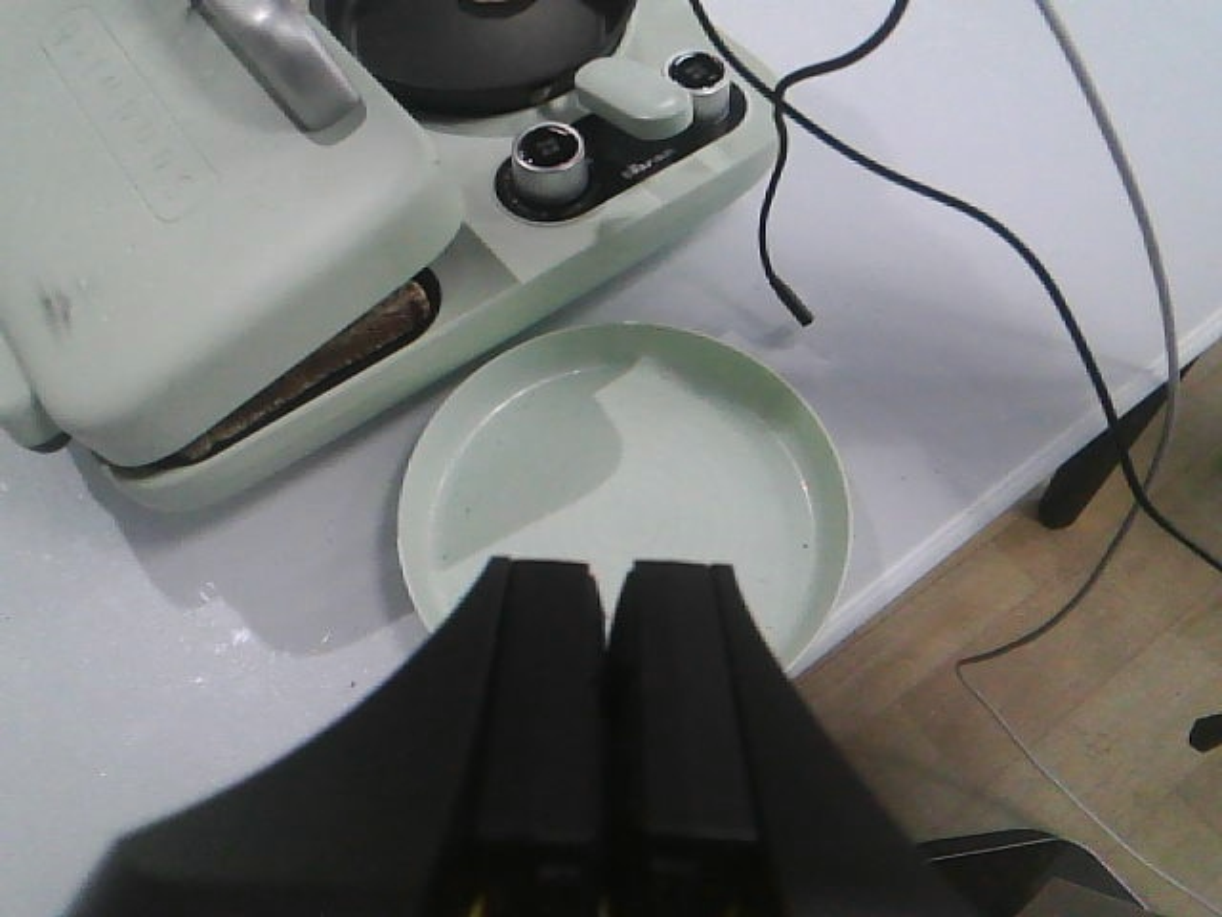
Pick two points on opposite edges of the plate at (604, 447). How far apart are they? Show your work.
True size: about 18.3 cm
Edges: (409, 462), (848, 509)
Size in the image = sqrt((848 - 409)^2 + (509 - 462)^2) = 442 px
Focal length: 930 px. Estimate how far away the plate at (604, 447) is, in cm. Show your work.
Distance from the camera = focal length * true size / size in the image = 930 * 18.3 / 442 = 38.5 cm
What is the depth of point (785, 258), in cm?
47.7
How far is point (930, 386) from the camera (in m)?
0.43
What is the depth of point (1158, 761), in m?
1.10
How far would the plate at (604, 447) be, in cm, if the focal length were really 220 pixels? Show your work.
Distance from the camera = focal length * true size / size in the image = 220 * 18.3 / 442 = 9.1 cm
